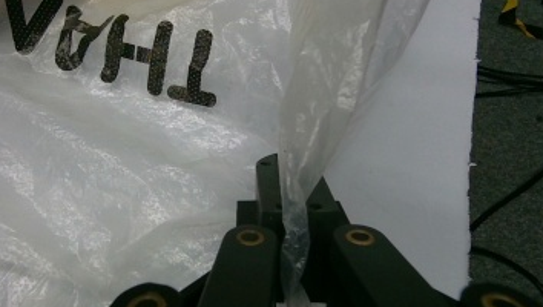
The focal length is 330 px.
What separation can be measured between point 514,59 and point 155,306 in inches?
47.25

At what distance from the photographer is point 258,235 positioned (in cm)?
7.0

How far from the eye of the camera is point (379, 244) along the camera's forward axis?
0.068m

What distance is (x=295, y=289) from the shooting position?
0.250 feet

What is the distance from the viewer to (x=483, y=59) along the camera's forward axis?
97.0 centimetres

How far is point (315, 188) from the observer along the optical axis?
0.290ft

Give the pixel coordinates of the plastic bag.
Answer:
(118, 158)

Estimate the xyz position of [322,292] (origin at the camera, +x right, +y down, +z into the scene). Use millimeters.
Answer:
(11, 31, 76)

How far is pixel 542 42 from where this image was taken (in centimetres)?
101.1

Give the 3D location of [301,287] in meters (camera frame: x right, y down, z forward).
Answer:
(0.007, 0.030, 0.076)

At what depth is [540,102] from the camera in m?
0.939

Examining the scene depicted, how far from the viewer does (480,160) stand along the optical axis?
859mm

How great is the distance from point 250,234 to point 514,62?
1.171m

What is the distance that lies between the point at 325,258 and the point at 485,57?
1.114m

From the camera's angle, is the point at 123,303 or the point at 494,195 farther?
the point at 494,195

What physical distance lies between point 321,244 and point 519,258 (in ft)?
3.023
